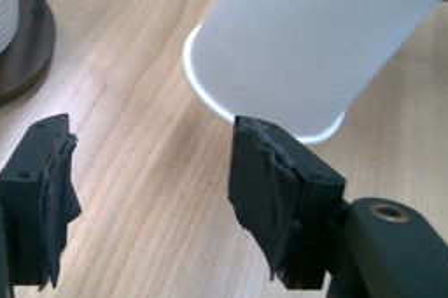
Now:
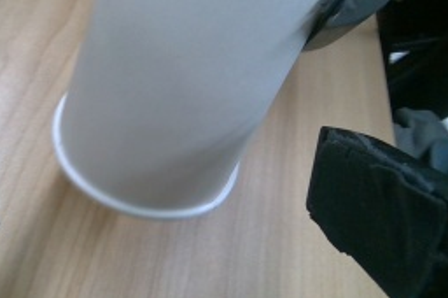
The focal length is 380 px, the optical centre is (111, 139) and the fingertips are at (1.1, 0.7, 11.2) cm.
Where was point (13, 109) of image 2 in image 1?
[107, 131]
